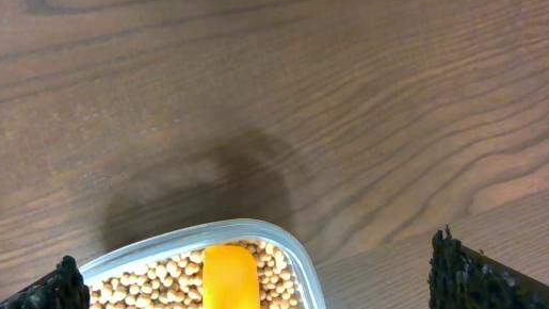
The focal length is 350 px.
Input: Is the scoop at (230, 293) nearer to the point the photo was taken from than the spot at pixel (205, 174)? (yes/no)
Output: Yes
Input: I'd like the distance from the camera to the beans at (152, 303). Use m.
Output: 0.204
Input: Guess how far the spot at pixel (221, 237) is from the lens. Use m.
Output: 0.199
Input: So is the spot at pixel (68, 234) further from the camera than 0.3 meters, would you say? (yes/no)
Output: No
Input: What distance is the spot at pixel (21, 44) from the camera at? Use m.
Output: 0.238
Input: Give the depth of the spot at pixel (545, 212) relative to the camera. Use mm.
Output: 315
